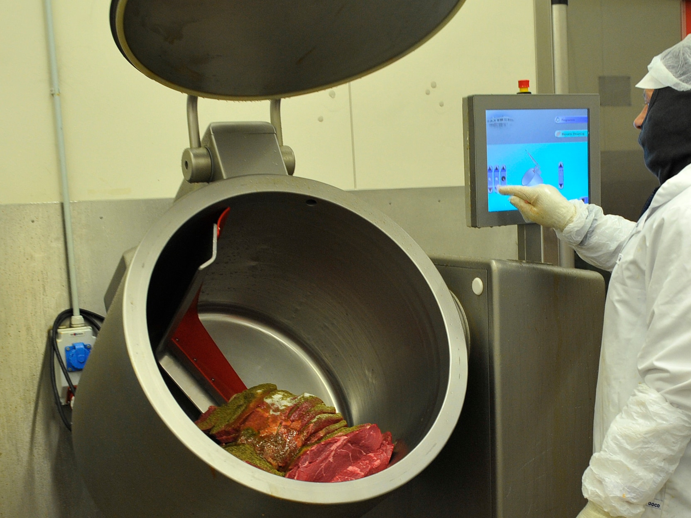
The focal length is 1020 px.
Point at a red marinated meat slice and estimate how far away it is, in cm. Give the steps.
Pixel: (344, 456)
Endpoints: (285, 474), (391, 442)
Apparent span = √((391 − 285)² + (474 − 442)²) = 111 px
Real span ≈ 20.6 cm
Distance = focal length × real span ÷ apparent span = 1020 × 20.6 ÷ 111 = 189.3 cm
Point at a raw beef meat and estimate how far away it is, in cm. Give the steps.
Pixel: (295, 436)
Endpoints: (204, 413), (388, 458)
Apparent span = √((388 − 204)² + (458 − 413)²) = 189 px
Real span ≈ 37.0 cm
Distance = focal length × real span ÷ apparent span = 1020 × 37.0 ÷ 189 = 199.7 cm
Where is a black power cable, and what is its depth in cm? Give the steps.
Pixel: (57, 353)
Endpoints: (63, 424), (80, 309)
Apparent span = √((80 − 63)² + (424 − 309)²) = 116 px
Real span ≈ 29.1 cm
Distance = focal length × real span ÷ apparent span = 1020 × 29.1 ÷ 116 = 255.9 cm
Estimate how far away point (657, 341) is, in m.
1.973
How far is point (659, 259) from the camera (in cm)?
200.6
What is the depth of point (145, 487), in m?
1.718
